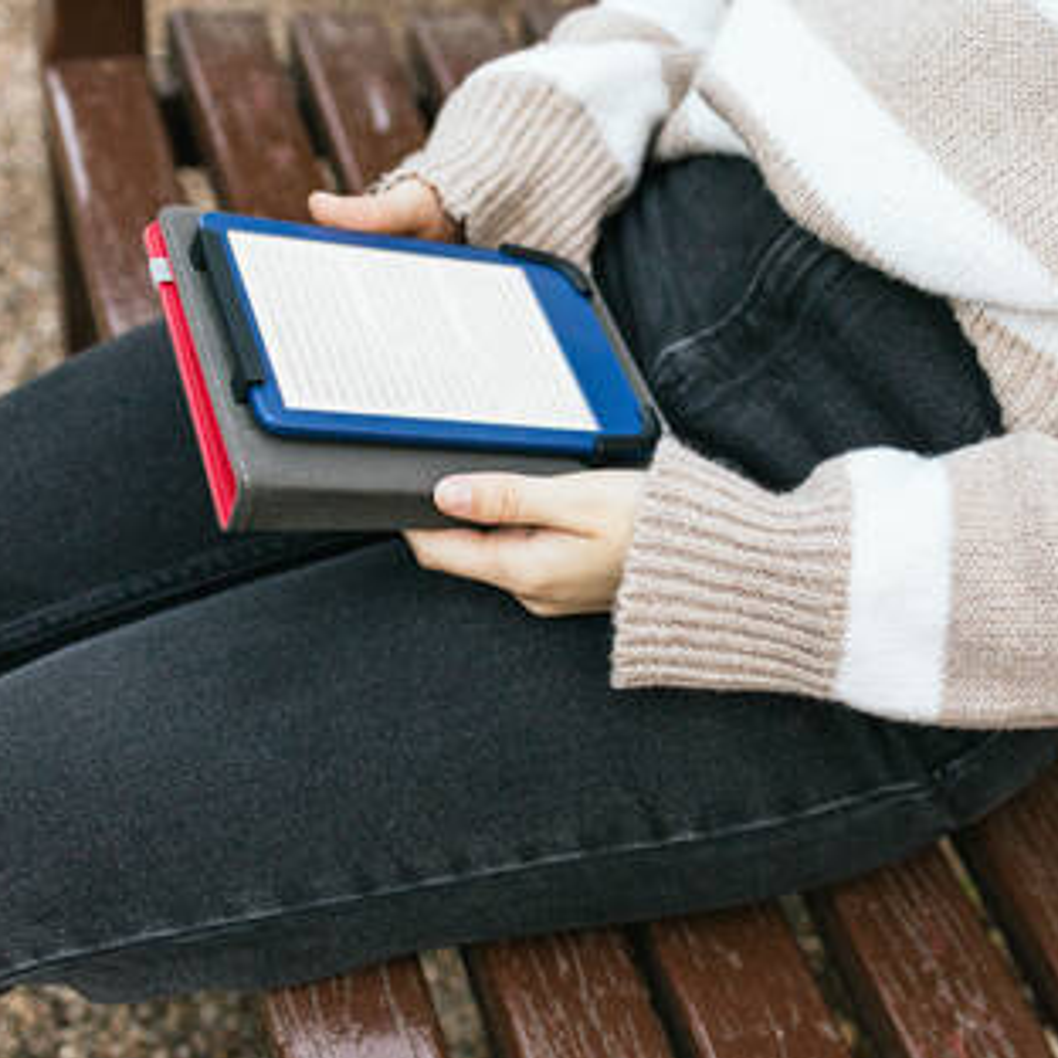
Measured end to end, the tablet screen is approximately 12 centimetres.
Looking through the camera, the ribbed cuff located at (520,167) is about 86 centimetres away.
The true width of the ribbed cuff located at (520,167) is 8 centimetres.
